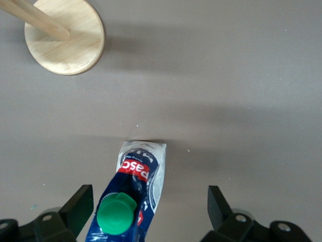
From the camera's point of view, which is nearer: the spot at pixel (208, 76) or the milk seen at (131, 193)? The milk seen at (131, 193)
Which of the spot at pixel (56, 23) or the spot at pixel (292, 49) is the shorter distance from the camera? The spot at pixel (56, 23)
The spot at pixel (215, 208) or the spot at pixel (145, 37), farther from camera? The spot at pixel (145, 37)
Give the depth of the spot at pixel (246, 174) relative to the camera. About 36.2cm
the depth at the spot at pixel (104, 9)? About 31.6cm
How far off is the milk seen at (131, 193) from the spot at pixel (56, 23)? About 25.5cm
